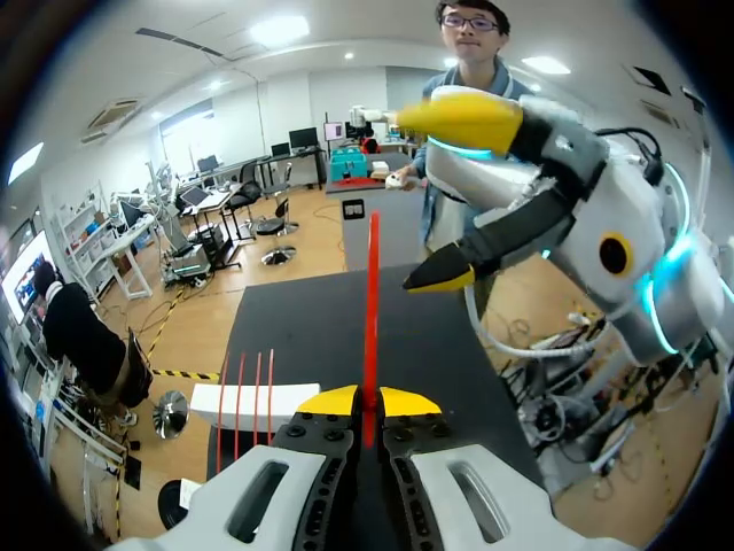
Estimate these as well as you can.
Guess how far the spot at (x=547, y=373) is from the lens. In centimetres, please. 90.2 cm
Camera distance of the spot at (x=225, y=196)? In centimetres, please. 200.5 cm
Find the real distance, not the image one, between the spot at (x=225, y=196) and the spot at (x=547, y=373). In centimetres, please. 289.3 cm
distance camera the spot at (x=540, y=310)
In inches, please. 67.2 in
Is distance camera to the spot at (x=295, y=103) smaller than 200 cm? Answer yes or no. no
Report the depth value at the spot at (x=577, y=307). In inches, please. 66.6 in
